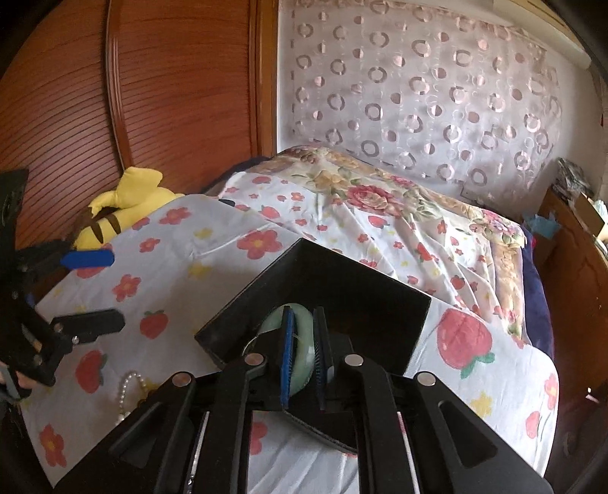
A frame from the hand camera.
In camera coordinates, the spot at pixel [302, 67] has a depth of 1530 mm.
Of the spot at pixel [348, 220] and the spot at pixel [352, 84], the camera is closer to the spot at pixel [348, 220].
The segment joining the spot at pixel [226, 90] and the spot at pixel [348, 220] has a length of 803 mm.
The spot at pixel [352, 105] is at a depth of 1582 mm.
